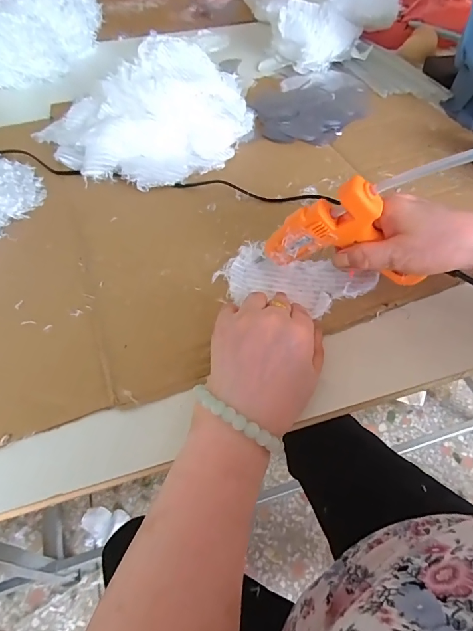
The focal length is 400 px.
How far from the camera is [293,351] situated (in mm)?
281

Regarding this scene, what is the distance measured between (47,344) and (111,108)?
1.071ft

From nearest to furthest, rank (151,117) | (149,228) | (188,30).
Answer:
(149,228) → (151,117) → (188,30)

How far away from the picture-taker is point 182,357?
0.347 meters

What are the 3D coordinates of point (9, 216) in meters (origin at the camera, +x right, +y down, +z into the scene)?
(-0.255, -0.112, 0.459)

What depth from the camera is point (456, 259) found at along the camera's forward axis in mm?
298

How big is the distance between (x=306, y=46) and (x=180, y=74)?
281 mm

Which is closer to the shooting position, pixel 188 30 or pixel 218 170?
pixel 218 170

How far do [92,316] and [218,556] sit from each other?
237 millimetres

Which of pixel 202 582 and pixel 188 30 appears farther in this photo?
pixel 188 30

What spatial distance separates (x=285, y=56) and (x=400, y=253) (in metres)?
0.589

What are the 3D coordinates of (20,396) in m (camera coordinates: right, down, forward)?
(-0.177, 0.066, 0.333)

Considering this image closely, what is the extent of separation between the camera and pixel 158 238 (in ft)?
1.448

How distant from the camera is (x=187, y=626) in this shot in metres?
0.208

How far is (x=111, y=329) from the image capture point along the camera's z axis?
368mm

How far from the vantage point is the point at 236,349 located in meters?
0.285

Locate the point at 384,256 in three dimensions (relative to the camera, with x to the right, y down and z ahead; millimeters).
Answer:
(119, -47, 316)

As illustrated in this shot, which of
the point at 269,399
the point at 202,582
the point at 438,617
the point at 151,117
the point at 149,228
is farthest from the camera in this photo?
the point at 151,117

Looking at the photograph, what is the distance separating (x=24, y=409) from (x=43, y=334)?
0.237 feet

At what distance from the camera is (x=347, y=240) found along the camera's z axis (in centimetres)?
33.4

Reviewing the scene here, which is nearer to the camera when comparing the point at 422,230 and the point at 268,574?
the point at 422,230

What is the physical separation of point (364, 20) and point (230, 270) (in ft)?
2.008

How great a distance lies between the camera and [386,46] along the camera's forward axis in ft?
2.415
